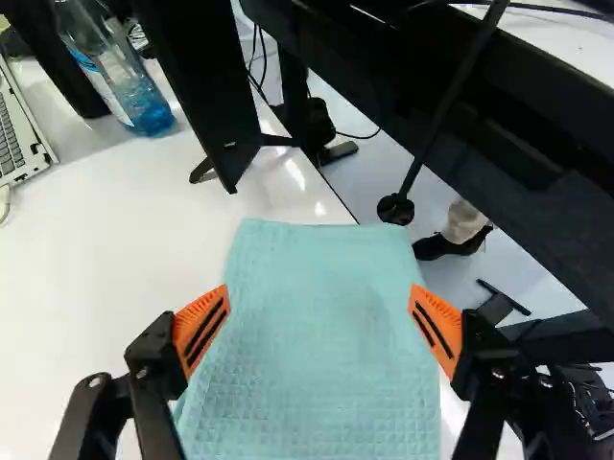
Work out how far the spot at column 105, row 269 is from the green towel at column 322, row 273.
23 centimeters
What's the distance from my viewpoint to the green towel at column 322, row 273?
22 centimeters
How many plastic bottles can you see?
One bottle
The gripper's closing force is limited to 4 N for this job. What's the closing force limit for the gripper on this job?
The closing force limit is 4 N.
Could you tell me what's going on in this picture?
A gripper with two orange-tipped fingers is positioned over a light teal cloth at the edge of a white table, with a bottle, part of a keyboard and black equipment nearby.
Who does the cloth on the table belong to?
I can't tell who owns the cloth from the photo.
